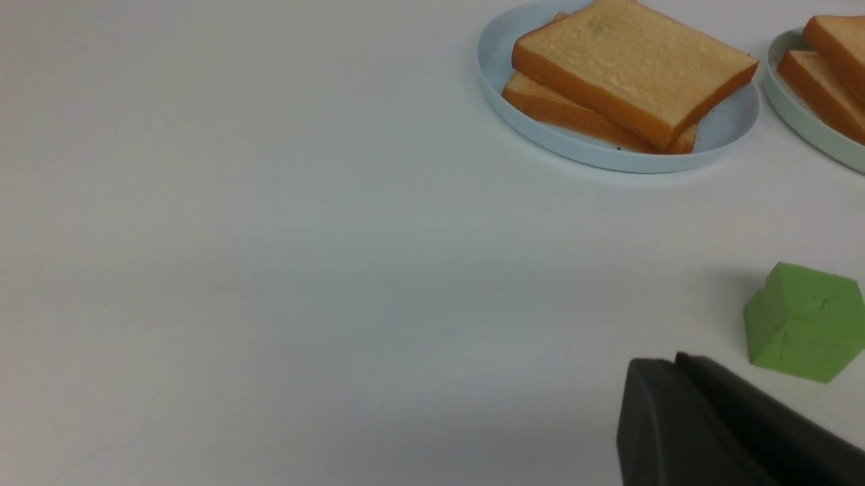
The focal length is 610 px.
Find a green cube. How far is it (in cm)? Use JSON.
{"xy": [803, 324], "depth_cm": 24.5}
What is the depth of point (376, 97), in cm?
38.7
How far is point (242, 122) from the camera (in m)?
0.356
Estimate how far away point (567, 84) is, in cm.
36.0
